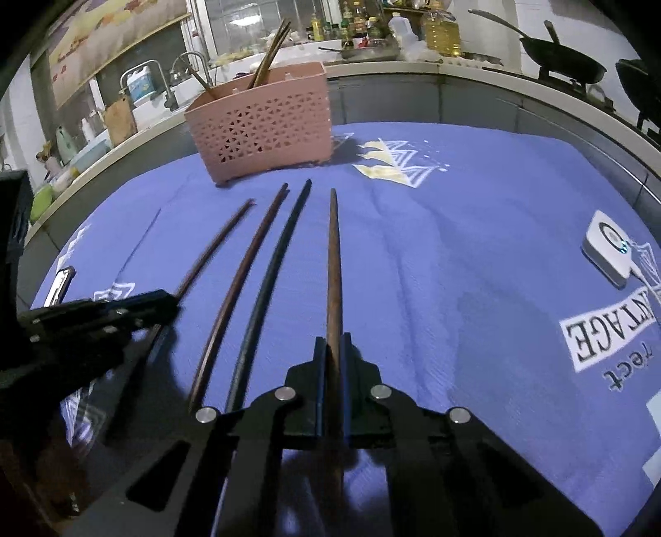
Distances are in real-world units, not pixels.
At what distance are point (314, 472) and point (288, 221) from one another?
17.6 centimetres

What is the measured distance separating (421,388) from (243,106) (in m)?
0.290

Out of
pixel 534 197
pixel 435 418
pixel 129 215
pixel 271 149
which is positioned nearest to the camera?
pixel 435 418

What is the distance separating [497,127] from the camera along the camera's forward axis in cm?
50.0

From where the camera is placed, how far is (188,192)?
28.3cm

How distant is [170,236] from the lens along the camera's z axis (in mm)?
223

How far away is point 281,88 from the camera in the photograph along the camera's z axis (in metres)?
0.199

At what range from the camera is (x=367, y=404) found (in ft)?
0.248

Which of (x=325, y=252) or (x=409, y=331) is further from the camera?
(x=325, y=252)

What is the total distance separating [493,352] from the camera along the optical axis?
0.363ft

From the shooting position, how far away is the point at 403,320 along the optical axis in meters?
0.131

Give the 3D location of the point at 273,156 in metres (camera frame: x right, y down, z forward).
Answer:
(-0.069, -0.145, 0.261)

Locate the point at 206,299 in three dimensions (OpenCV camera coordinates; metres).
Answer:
(-0.089, 0.012, 0.164)

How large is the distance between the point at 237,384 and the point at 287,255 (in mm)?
93

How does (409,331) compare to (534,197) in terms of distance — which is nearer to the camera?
(409,331)

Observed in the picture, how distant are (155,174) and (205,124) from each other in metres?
0.339

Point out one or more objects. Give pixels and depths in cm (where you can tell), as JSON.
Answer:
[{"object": "blue cloth", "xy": [434, 256], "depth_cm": 15.5}, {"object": "reddish-brown chopstick", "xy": [238, 279], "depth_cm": 16.8}, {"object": "phone", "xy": [62, 284]}, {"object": "black chopstick", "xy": [272, 264], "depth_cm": 17.3}, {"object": "pink slotted basket", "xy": [264, 123], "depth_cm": 22.7}]

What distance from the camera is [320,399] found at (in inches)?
3.18
